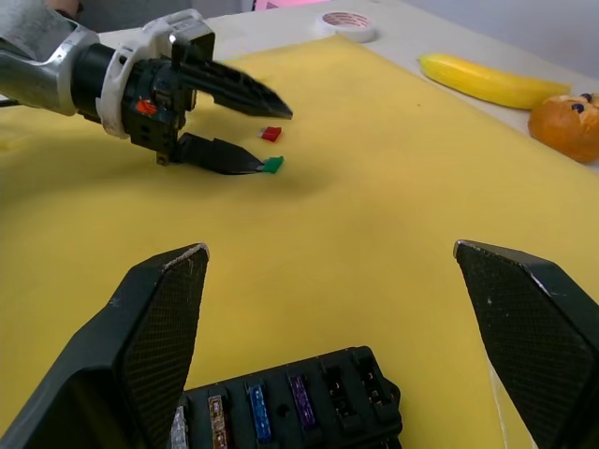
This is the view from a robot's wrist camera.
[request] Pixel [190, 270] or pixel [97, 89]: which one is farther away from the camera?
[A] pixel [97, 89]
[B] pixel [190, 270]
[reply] A
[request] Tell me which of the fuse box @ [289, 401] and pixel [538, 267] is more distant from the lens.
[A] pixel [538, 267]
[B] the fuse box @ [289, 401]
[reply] B
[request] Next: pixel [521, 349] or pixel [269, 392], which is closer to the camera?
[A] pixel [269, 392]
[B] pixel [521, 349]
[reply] B
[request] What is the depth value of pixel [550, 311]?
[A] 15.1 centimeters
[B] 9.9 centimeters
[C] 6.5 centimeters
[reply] C
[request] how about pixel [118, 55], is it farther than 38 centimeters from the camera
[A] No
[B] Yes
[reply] A
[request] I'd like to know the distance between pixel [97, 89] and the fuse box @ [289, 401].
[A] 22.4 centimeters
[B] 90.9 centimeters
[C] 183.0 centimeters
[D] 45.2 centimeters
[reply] A
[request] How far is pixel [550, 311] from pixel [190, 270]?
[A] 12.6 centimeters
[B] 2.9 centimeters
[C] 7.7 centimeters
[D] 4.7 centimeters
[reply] C
